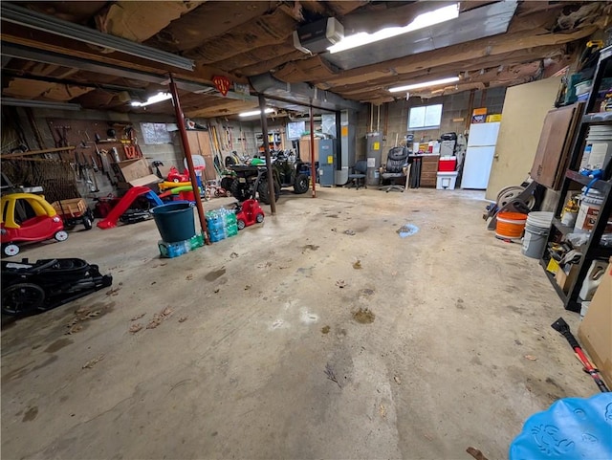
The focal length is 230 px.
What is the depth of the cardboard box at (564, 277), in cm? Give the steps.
Edges: (577, 264), (565, 294)
Actual size ≈ 25.9 cm
Size in the image = √((577 - 565)² + (294 - 264)²) = 32 px
Depth = focal length × actual size / size in the image = 230 × 25.9 / 32 = 186.2 cm
